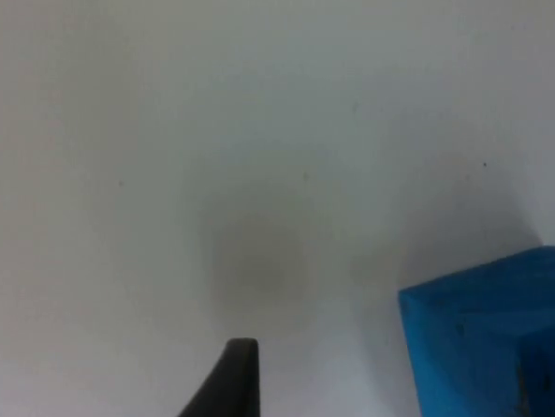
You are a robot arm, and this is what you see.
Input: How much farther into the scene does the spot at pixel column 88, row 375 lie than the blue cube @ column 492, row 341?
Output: By about 3.3 centimeters.
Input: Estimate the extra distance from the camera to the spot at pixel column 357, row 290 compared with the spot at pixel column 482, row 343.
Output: That's about 4.0 centimeters.
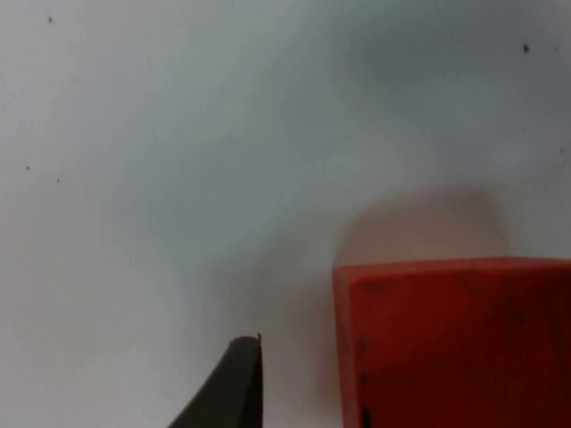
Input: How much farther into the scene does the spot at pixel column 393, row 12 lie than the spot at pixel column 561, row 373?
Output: By about 5.1 centimeters.
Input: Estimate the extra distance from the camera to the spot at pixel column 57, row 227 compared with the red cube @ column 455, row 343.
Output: That's about 5.0 centimeters.
